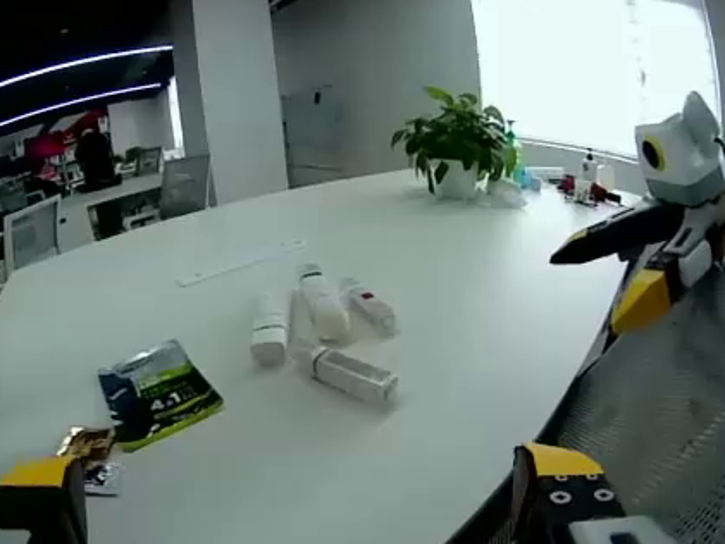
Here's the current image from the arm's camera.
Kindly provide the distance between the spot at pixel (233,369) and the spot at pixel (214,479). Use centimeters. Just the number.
15.1
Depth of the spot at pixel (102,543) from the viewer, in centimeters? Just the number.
16.2
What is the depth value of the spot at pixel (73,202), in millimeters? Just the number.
1974
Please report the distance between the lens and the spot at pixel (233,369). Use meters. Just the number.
0.378
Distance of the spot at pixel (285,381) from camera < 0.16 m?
no
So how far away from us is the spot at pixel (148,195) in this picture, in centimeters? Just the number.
220.8
